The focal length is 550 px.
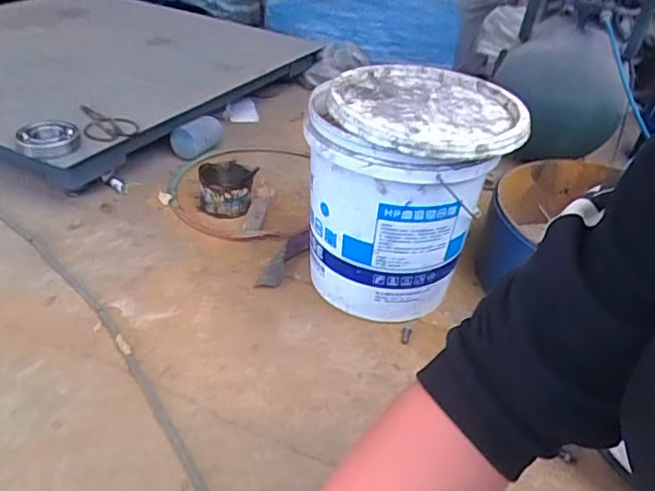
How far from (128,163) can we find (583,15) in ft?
3.421

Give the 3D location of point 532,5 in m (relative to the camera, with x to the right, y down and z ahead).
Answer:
(0.455, -0.535, 1.231)

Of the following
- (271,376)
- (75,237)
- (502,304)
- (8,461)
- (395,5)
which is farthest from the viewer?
(395,5)

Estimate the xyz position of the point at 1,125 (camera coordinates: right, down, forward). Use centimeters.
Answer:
(-69.8, -25.7, 118.5)

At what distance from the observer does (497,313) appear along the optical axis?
1.213 ft

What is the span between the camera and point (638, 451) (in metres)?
0.265

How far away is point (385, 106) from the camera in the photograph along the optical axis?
785mm

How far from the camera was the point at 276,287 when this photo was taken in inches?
36.25

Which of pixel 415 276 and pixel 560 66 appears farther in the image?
pixel 560 66

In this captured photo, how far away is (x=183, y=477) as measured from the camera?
63.4 centimetres

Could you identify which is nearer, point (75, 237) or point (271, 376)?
point (271, 376)

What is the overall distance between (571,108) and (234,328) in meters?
0.905

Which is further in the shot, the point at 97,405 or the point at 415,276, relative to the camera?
the point at 415,276

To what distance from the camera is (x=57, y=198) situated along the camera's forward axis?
3.491 feet

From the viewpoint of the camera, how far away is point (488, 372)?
362 millimetres

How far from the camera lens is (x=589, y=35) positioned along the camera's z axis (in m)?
1.232

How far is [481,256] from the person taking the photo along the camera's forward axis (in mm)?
989

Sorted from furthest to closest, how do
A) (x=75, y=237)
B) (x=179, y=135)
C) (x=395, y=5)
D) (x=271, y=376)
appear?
(x=395, y=5) > (x=179, y=135) > (x=75, y=237) > (x=271, y=376)

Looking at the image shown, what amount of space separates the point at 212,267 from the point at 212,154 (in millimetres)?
415

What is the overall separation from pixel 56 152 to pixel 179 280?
0.338m

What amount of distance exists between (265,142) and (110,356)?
2.463ft

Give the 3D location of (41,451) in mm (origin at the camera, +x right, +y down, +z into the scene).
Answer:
(-338, 243, 655)

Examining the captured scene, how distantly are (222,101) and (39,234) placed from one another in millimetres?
572
